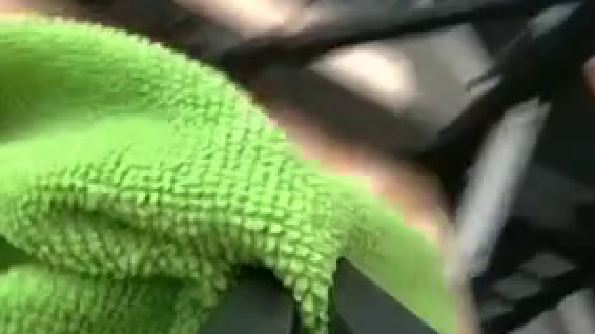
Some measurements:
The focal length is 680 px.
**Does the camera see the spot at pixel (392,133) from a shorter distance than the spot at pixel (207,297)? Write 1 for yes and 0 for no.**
0

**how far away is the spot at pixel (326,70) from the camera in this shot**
Approx. 620 mm.

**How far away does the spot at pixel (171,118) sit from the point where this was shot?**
Approx. 108 mm.

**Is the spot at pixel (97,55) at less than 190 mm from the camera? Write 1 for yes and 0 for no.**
1

